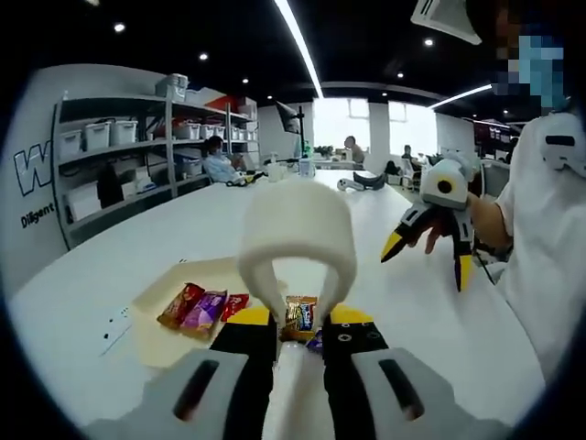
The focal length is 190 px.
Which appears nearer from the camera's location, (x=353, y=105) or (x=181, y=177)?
(x=181, y=177)

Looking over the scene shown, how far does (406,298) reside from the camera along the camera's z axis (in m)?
0.229

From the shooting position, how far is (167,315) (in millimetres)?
179

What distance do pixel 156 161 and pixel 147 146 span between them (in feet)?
2.072

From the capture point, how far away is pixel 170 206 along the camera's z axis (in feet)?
2.554

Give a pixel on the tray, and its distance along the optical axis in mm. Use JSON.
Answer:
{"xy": [157, 332], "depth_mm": 159}

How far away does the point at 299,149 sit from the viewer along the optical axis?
6.678 ft

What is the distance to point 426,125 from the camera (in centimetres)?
447.9

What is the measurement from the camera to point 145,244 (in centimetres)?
40.4

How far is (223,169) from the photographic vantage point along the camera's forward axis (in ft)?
6.559

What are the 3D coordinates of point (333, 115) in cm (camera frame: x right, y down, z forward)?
(107.7, -308.6, 508.7)

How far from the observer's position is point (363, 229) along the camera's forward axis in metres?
0.462

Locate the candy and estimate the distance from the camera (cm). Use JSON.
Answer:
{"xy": [299, 315], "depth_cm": 13.3}

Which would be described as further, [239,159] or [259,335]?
[239,159]

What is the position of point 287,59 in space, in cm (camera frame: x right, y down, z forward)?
(-20.4, -315.7, 282.4)

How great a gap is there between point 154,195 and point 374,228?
2680 millimetres

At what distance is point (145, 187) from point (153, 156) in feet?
2.047

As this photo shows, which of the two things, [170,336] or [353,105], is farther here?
[353,105]

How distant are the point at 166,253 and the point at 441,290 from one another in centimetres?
54.6
